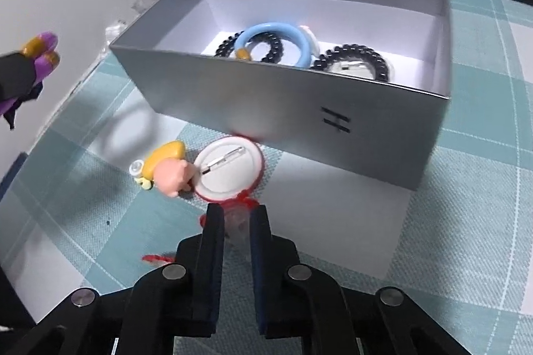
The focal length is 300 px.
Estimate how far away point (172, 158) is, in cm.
15.2
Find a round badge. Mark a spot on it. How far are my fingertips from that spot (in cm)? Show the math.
Where the fingertips would meet: pixel (239, 217), depth ≈ 12.9 cm
Round badge: pixel (231, 163), depth ≈ 16.3 cm
Ahead = object depth - fingertip depth = 16.3 - 12.9 = 3.4 cm
Right of the fingertips ≈ -0.4 cm
Down from the fingertips ≈ -2.1 cm
Straight-line distance = sqrt(ahead^2 + right^2 + down^2) = sqrt(3.4^2 + (-0.4)^2 + (-2.1)^2) = 4.0 cm
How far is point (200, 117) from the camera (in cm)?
17.9
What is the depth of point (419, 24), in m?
0.15
